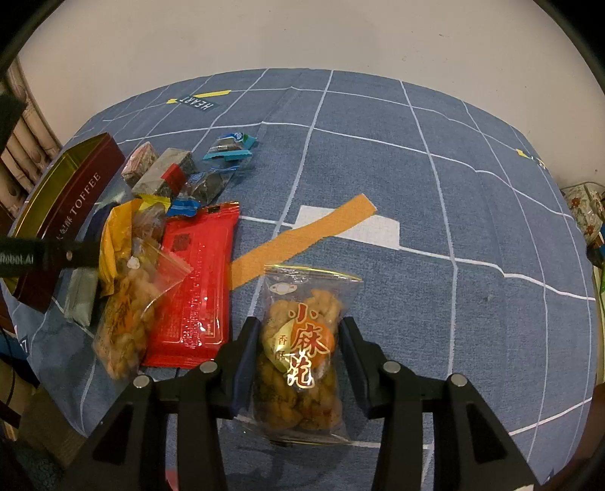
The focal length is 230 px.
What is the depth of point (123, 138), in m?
0.267
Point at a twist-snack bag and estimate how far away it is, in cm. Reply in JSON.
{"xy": [297, 405], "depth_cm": 8.9}
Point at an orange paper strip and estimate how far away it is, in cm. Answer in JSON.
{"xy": [290, 243], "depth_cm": 15.2}
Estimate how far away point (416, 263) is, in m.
0.140
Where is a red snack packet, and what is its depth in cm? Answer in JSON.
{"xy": [190, 331], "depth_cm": 11.5}
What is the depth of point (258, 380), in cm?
9.8
